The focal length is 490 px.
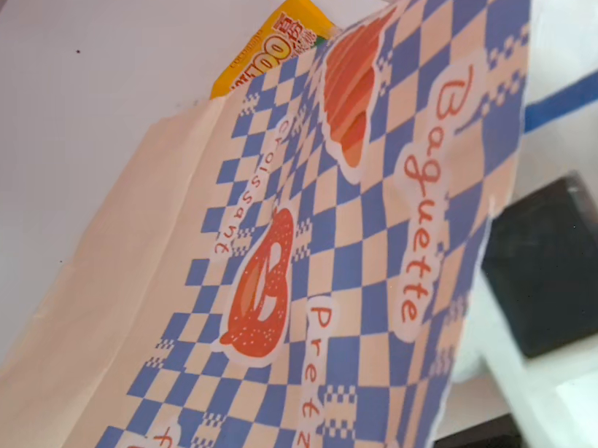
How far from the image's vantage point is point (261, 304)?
17.5 cm

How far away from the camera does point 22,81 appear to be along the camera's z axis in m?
0.44

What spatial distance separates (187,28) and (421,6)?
0.40 m

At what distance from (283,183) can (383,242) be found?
0.07m

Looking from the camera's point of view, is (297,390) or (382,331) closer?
(382,331)

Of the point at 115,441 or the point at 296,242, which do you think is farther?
the point at 115,441

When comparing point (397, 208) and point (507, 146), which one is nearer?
point (507, 146)

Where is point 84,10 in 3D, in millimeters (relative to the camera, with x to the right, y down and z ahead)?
(-183, -173, 481)

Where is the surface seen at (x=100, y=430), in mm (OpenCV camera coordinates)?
(-85, 86, 224)

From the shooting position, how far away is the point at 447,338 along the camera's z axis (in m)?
0.09

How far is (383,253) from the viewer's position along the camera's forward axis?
0.12m

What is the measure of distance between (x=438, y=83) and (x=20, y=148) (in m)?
0.39

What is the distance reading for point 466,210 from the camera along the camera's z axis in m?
0.10

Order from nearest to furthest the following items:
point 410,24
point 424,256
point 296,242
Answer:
point 424,256 < point 410,24 < point 296,242

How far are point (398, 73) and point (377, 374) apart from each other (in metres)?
0.07

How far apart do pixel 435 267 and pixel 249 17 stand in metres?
0.45

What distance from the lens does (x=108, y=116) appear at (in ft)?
1.45

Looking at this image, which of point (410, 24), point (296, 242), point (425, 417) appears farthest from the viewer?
point (296, 242)

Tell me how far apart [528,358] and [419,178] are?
1.81 inches

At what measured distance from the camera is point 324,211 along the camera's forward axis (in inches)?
5.94

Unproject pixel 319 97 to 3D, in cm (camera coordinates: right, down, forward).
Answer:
(0.9, -4.0, 17.3)

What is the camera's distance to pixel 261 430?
0.495ft

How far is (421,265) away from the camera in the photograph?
0.11 meters
